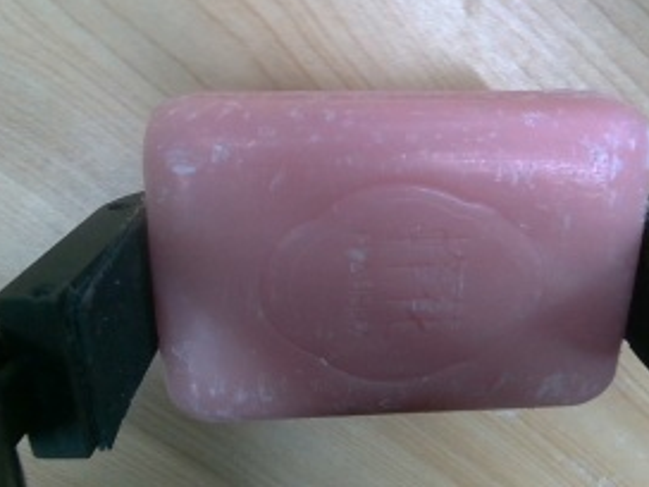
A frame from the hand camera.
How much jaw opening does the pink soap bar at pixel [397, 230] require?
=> 4.6 cm
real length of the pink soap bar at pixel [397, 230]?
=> 6.8 cm
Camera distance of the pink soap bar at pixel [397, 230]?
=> 6.8 cm
